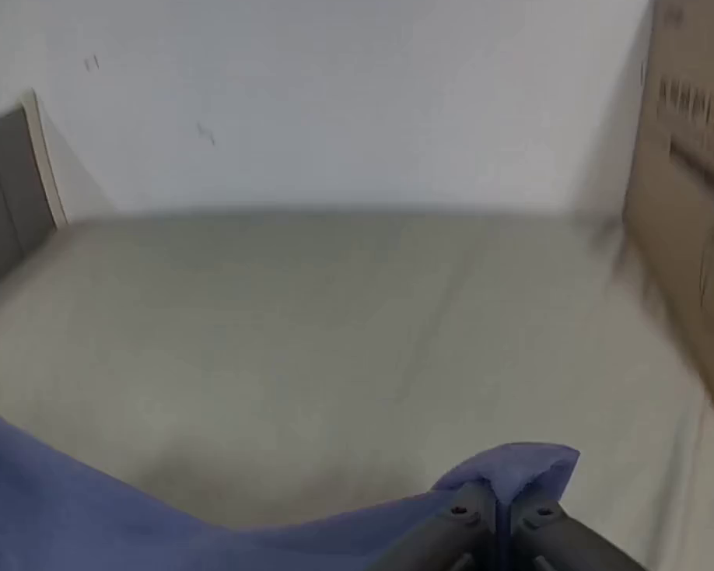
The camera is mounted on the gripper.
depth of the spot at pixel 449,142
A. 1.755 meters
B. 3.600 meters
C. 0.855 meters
C

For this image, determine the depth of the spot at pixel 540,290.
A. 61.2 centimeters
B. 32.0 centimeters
A

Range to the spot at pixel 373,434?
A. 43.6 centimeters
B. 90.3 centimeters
A

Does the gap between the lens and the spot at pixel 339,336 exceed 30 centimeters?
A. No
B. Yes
B

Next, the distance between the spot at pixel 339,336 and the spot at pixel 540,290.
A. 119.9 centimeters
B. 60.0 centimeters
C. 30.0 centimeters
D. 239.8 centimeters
C

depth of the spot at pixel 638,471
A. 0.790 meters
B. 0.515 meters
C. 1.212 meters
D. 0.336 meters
D

